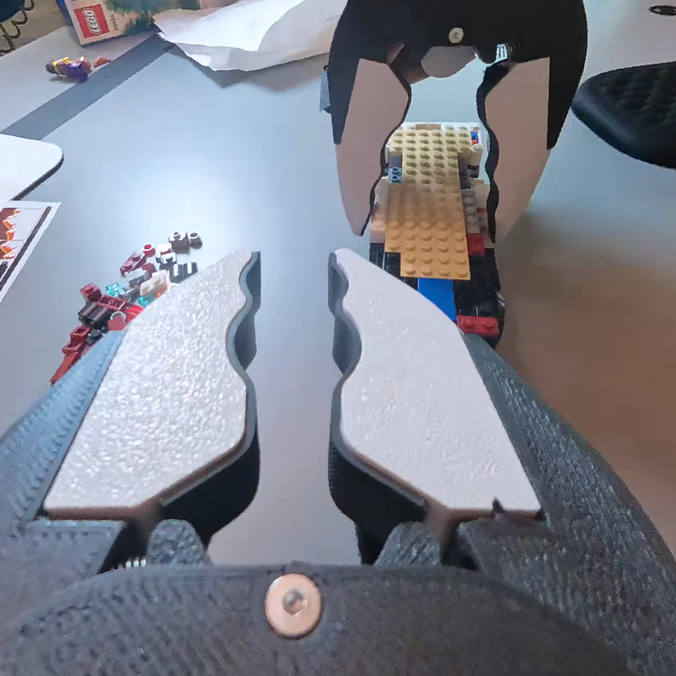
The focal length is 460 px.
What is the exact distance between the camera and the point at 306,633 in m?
0.052

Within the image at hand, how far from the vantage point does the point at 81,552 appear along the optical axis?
5.8 centimetres

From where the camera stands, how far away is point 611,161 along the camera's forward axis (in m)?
0.333

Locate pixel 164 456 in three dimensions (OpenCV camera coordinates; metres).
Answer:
(-0.027, 0.017, 0.070)

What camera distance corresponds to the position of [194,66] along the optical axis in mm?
446

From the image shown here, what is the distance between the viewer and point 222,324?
95mm

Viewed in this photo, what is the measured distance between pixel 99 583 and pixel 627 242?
31.1 cm

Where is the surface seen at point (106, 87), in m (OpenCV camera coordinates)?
(-0.233, -0.251, 0.417)

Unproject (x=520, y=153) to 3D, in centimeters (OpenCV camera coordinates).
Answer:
(8.4, -8.9, 21.9)

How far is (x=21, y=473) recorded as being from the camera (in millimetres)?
65

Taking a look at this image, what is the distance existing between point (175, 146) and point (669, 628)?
387mm

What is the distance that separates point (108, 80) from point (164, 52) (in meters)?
0.081

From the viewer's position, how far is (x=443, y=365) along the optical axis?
91mm

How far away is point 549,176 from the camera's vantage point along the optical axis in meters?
0.324

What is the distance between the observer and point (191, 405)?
78 mm

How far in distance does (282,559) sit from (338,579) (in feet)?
0.442
